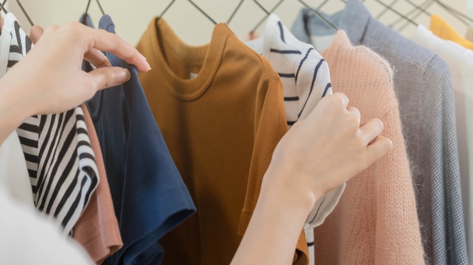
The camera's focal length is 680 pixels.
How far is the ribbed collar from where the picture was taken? Relative to the camera, the ribbed collar sits at a depth of 125.8 cm.
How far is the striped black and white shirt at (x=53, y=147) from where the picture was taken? Relative to the camera, the striped black and white shirt at (x=53, y=147) sits at a depth of 93.1 cm.
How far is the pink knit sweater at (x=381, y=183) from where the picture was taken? Relative to the camera, the pink knit sweater at (x=381, y=183) sits at a depth of 106.9 cm.
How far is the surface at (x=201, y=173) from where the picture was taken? Relative to the camera, the surface at (x=201, y=173) sits at a depth of 119.2 cm.
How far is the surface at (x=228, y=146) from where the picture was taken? Relative to the camera, the surface at (x=228, y=146) sits at a depth of 113.6 cm.
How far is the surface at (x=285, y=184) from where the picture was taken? Relative to the camera, the surface at (x=285, y=184) sits at a depth of 88.6 cm.
